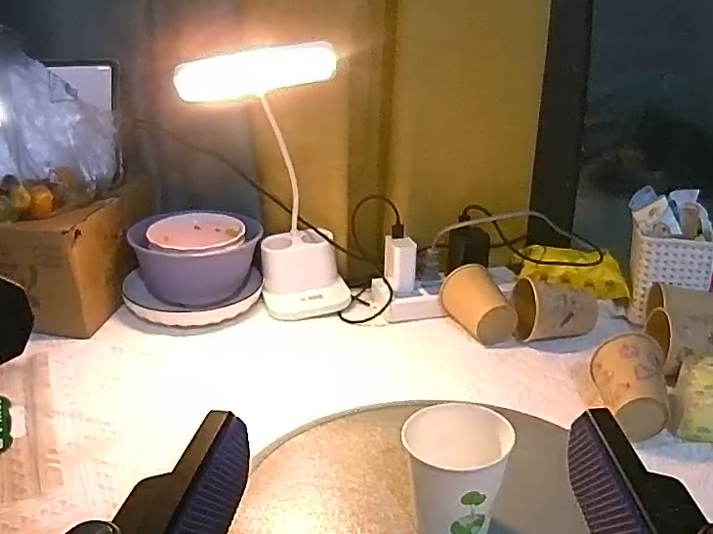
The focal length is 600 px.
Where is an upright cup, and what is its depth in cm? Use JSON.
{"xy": [455, 489], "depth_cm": 34.6}
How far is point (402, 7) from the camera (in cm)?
64.0
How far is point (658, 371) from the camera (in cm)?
49.8
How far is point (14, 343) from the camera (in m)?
0.102
